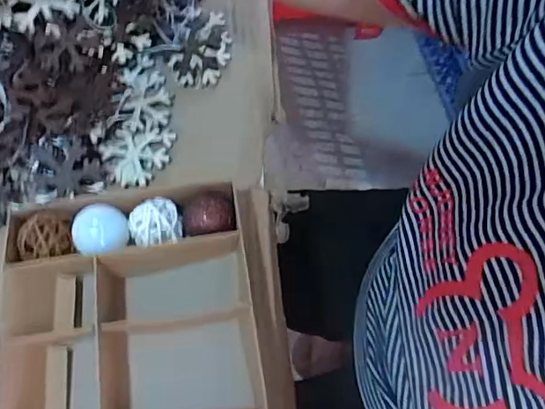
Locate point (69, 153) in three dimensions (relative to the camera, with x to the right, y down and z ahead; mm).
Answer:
(-157, -39, 391)

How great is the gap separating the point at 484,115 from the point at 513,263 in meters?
0.078

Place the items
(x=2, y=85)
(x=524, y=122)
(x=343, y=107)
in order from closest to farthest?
(x=524, y=122)
(x=2, y=85)
(x=343, y=107)

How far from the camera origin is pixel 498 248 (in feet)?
0.879

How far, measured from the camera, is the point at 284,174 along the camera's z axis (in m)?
1.212

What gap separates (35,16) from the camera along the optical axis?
1.385 ft

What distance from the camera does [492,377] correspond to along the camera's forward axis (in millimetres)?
268

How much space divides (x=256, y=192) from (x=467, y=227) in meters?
0.177

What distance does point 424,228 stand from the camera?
314 mm

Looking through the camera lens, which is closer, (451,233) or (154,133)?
(451,233)

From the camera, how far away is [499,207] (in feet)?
0.876

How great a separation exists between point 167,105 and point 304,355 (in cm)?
57.9

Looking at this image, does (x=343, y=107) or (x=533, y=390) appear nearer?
(x=533, y=390)

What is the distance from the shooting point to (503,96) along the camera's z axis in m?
0.248

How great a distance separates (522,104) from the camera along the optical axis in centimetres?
24.3

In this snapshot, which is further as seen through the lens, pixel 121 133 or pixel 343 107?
pixel 343 107

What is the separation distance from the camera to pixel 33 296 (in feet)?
1.105

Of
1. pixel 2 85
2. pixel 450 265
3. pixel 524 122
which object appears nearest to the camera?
pixel 524 122

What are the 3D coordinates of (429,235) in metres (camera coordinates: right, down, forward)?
(0.096, 0.019, 0.310)

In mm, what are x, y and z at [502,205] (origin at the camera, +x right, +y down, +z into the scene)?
(121, 1, 266)

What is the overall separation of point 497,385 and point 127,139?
1.043ft

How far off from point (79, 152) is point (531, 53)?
0.315 metres

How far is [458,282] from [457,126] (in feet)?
0.285
